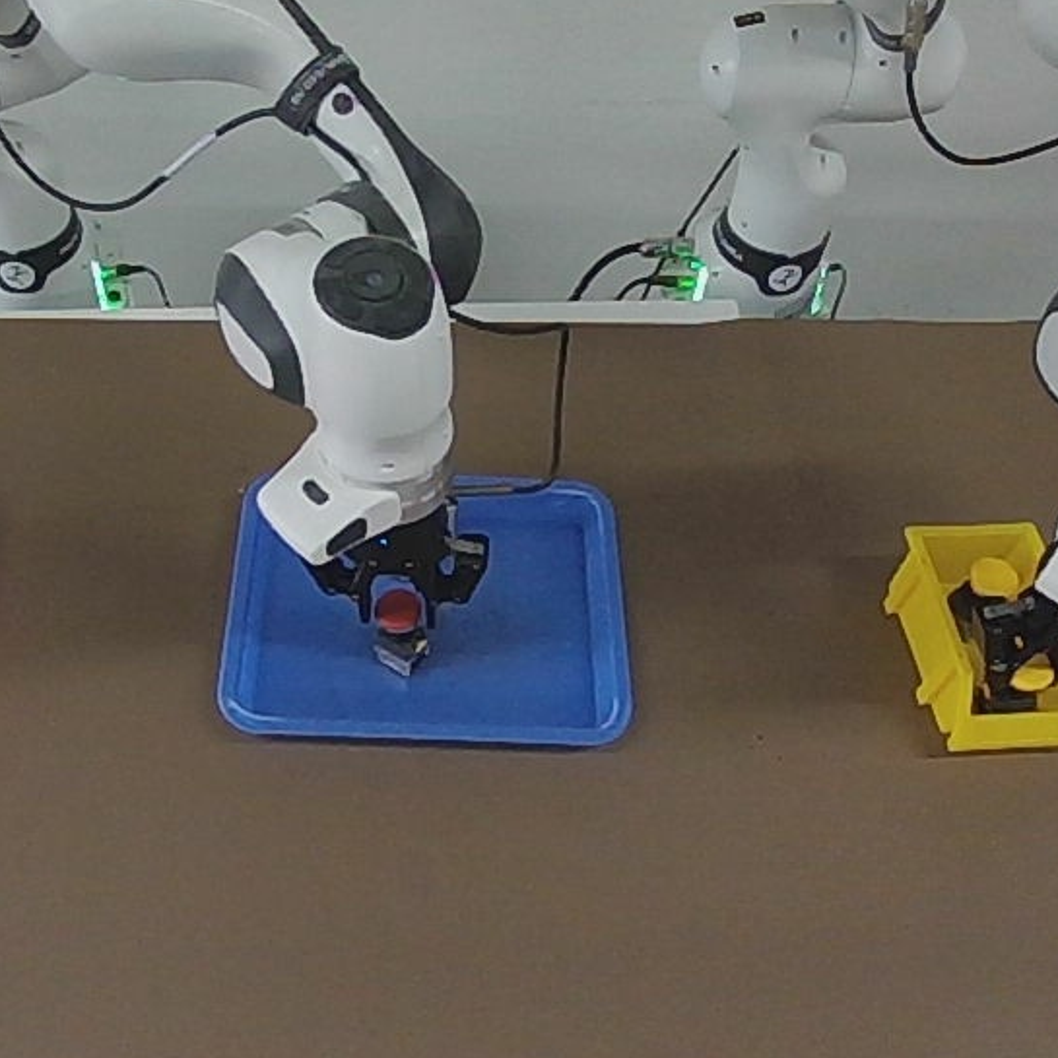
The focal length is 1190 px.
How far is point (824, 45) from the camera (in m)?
1.11
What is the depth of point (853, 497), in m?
1.11
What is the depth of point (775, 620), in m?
1.04
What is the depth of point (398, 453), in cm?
72.5
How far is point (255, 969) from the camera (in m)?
0.86
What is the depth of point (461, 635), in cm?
102.3
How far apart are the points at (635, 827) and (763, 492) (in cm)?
37.0
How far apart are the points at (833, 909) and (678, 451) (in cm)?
44.9
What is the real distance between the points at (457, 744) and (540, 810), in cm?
8.4
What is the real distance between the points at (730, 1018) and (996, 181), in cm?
158.0
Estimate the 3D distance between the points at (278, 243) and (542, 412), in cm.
50.3
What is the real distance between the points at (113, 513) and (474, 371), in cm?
38.6
